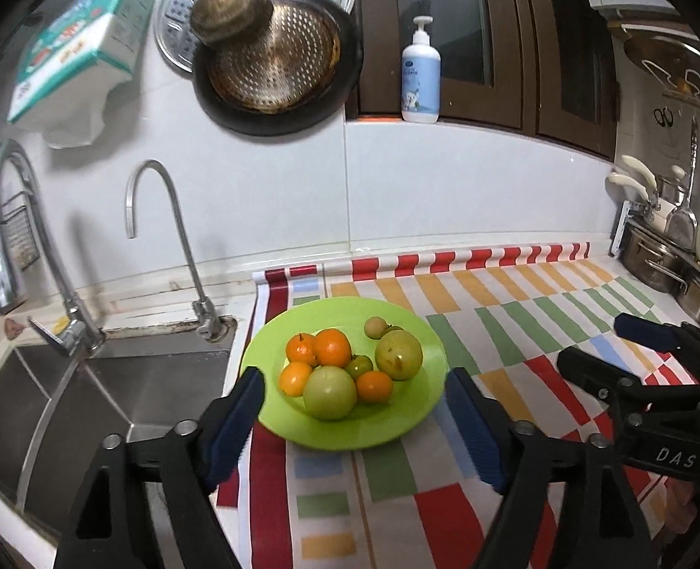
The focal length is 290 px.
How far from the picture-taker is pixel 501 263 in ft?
1.614

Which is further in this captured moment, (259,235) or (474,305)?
(259,235)

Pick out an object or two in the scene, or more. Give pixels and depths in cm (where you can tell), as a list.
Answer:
- green plate [405, 426]: 22.2 cm
- faucet [181, 232]: 30.4 cm
- sink [79, 398]

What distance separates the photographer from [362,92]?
1.286ft

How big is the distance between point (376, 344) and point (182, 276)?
0.341m

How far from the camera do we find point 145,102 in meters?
0.275

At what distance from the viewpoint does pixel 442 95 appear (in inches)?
15.98

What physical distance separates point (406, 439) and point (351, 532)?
98mm

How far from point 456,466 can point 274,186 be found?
408 mm

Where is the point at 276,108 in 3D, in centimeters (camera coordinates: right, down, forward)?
(-9.2, -22.1, 29.9)

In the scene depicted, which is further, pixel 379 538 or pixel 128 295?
pixel 128 295

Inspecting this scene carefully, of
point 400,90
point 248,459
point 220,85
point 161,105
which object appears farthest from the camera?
point 400,90

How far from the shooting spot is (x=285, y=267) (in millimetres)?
436

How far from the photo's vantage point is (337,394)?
23.2 centimetres

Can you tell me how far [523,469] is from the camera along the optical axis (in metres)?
0.051

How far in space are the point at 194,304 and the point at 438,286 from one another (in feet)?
1.179

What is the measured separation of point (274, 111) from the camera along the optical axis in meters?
0.302

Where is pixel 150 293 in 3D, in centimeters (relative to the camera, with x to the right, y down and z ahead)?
(-35.7, 1.2, 42.0)
